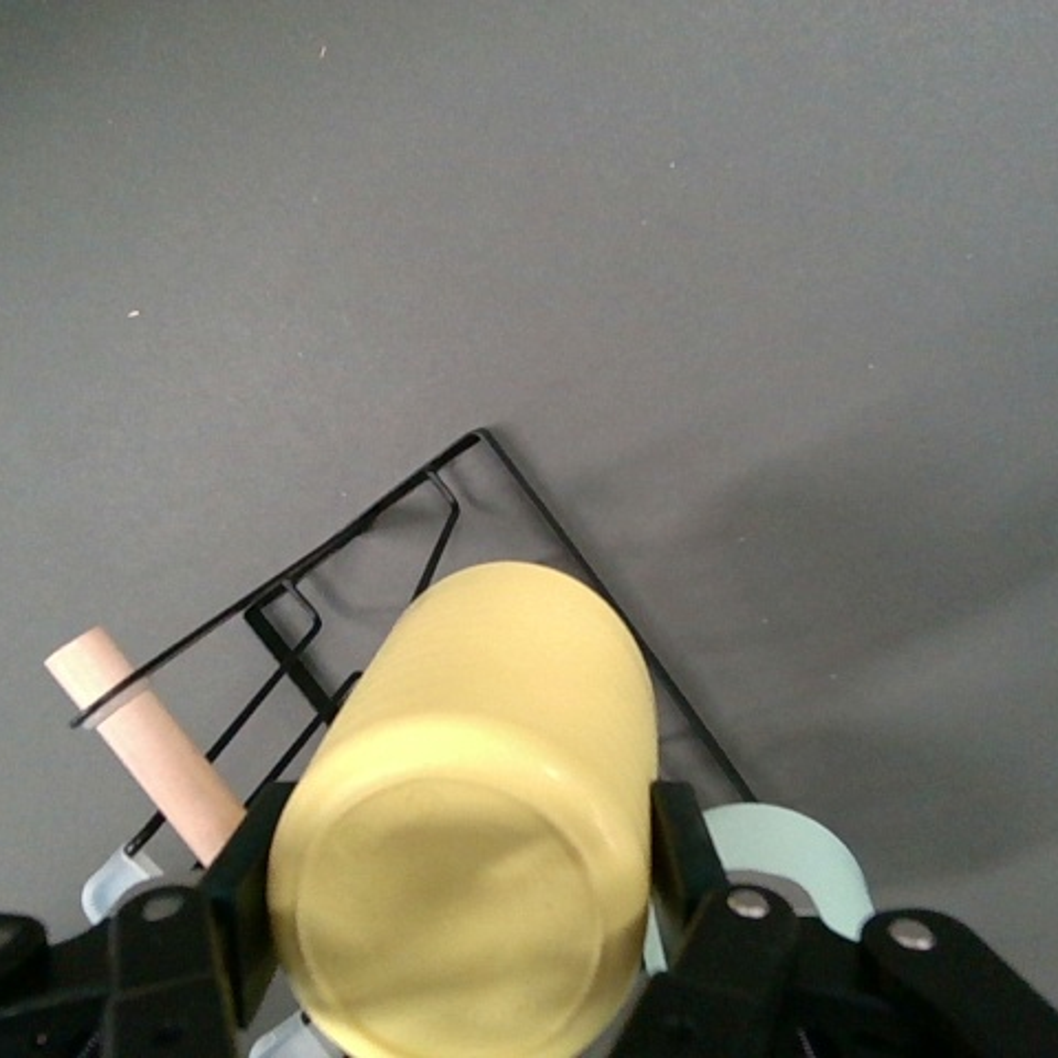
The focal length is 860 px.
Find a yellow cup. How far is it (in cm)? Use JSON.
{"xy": [479, 818], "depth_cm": 12.5}
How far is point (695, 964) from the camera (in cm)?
9.9
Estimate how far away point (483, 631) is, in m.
0.16
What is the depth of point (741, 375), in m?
0.32
